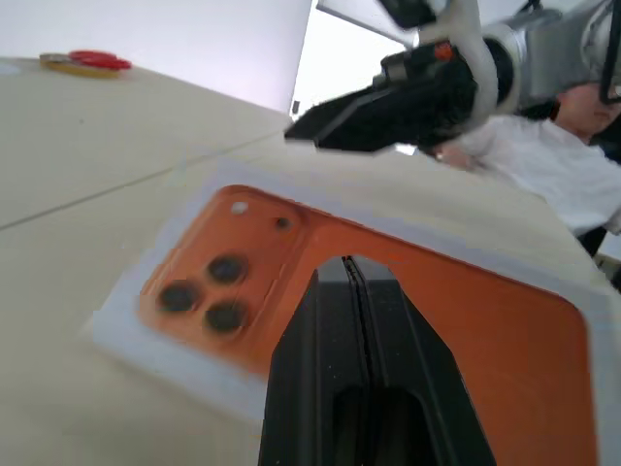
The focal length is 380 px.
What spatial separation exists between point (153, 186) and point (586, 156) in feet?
3.958

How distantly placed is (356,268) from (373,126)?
14.7 cm

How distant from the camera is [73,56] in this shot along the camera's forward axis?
598 millimetres

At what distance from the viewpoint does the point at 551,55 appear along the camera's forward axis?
0.803 feet

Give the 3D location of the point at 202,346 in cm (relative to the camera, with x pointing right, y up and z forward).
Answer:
(-4.3, -4.4, 15.2)

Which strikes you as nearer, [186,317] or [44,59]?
[186,317]

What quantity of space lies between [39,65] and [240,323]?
2.035 ft

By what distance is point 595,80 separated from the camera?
0.262 meters

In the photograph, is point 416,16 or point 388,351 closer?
point 388,351

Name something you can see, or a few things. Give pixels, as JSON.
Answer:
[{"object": "printed lenses", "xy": [225, 316]}]

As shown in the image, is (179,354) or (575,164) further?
(575,164)

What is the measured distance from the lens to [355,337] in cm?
6.5

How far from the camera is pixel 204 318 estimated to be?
0.513 ft

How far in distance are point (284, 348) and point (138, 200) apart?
9.23 inches

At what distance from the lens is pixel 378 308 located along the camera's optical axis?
7.0cm

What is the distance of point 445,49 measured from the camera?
208 mm

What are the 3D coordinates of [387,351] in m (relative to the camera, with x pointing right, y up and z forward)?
(0.013, -0.019, 0.062)

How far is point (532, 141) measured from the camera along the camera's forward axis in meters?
1.095
